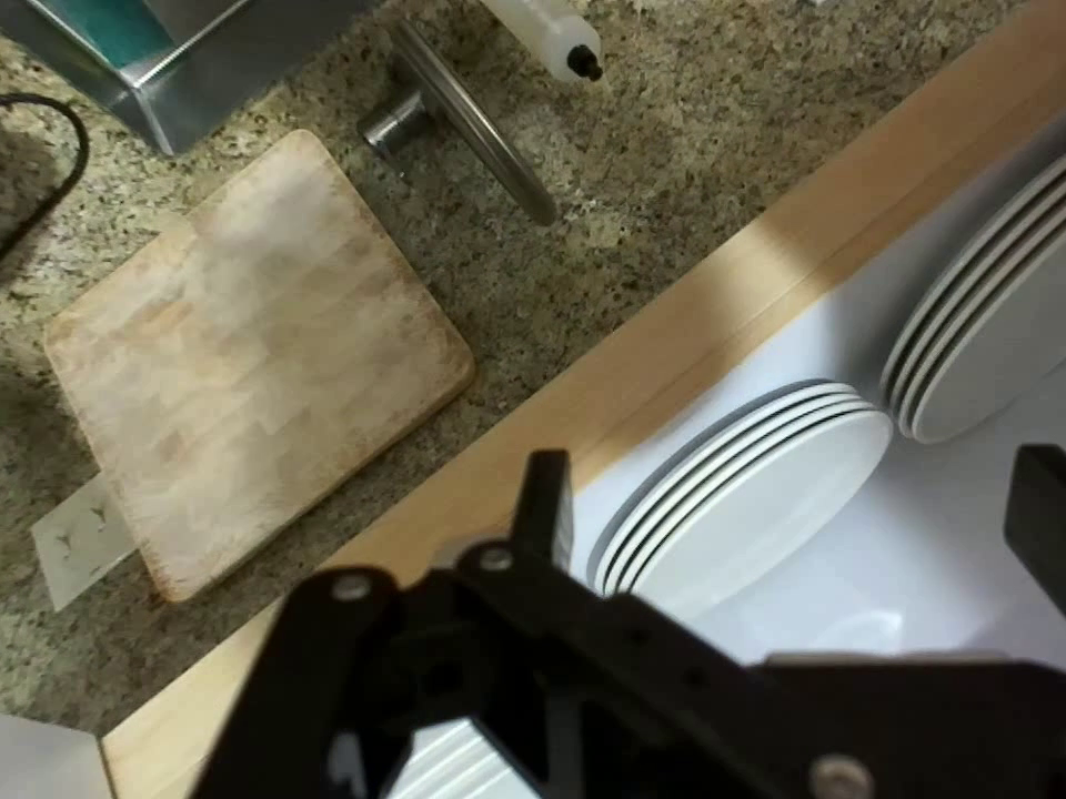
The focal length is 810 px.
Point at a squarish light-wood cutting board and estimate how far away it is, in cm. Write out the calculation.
Pixel: (263, 355)
Opposite edges: (104, 475), (395, 246)
Size in pixels = √((395 − 104)² + (475 − 246)²) = 370 px
Real size ≈ 36.1 cm
Depth = focal length × real size / size in pixels = 810 × 36.1 / 370 = 79.0 cm
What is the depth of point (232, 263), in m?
0.856
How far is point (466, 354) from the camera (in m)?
0.753
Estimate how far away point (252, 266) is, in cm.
84.7
